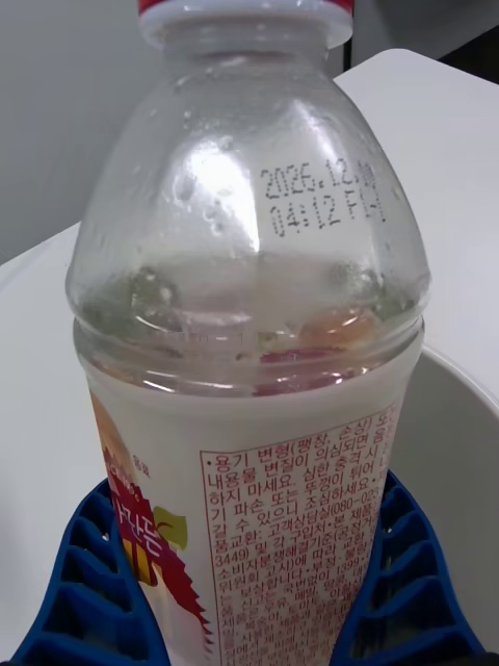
depth from camera for pixel x=476, y=162
58.1 centimetres

Give me the direct distance from pixel x=57, y=319 to pixel x=23, y=600.
33.5 centimetres

Which of these two is further from the camera: pixel x=478, y=301, pixel x=57, y=319?
pixel x=57, y=319

Okay, pixel x=399, y=117 versus pixel x=455, y=284: which one's closer to the camera?
pixel x=455, y=284

Pixel x=476, y=162 from pixel x=399, y=117, distance?
16.1 centimetres

